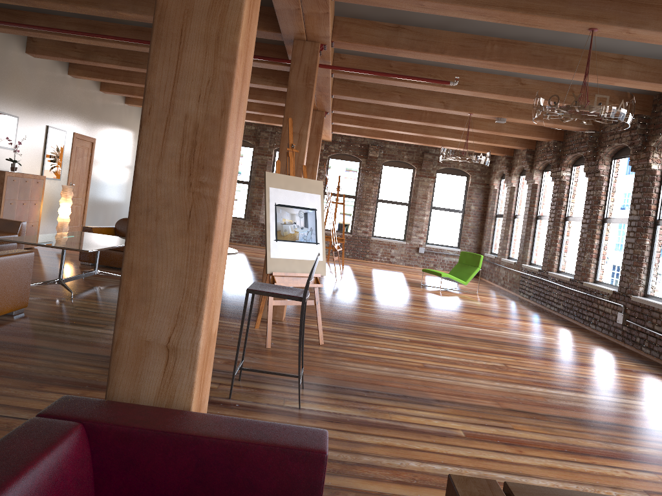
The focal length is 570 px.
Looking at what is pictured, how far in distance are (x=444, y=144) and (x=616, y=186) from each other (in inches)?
204

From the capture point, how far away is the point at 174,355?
1884 mm

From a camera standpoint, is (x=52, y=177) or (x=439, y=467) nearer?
(x=439, y=467)

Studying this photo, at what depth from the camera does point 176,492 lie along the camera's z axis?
1661mm

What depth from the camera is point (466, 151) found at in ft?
29.1

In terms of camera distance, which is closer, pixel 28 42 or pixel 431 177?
pixel 28 42

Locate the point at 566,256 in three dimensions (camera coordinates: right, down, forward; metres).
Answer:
(4.24, 0.62, 10.29)

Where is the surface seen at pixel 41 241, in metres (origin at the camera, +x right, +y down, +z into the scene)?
(-3.00, 0.21, 5.93)

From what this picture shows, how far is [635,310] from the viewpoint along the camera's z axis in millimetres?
7546

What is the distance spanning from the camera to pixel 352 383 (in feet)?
14.3

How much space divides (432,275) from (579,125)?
363 inches

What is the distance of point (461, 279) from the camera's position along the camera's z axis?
11469 mm

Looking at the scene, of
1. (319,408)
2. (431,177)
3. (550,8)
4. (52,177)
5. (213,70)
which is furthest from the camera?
(431,177)

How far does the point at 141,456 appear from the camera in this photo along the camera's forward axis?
166 centimetres

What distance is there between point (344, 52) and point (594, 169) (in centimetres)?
455

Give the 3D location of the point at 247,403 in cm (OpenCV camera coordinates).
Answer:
(-53, 116, 363)

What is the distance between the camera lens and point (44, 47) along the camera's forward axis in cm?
916

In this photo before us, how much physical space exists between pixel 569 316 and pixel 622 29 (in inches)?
229

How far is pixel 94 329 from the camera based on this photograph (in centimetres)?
492

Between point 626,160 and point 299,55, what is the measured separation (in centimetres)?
548

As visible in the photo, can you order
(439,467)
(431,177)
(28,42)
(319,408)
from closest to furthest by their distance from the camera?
(439,467)
(319,408)
(28,42)
(431,177)

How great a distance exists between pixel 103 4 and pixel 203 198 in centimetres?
533

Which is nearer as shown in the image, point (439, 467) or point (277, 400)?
point (439, 467)
